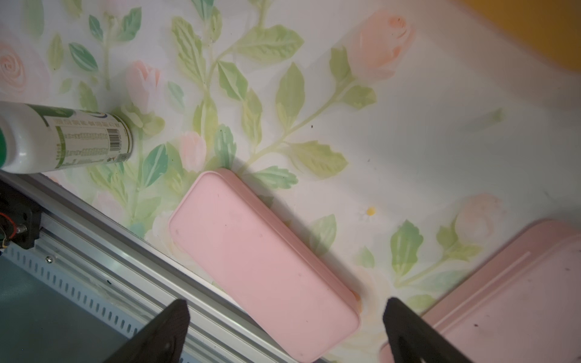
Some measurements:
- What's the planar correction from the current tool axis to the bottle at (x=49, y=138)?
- 180 mm to the left and 52 mm up
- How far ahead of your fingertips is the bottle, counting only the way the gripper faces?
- 90 mm
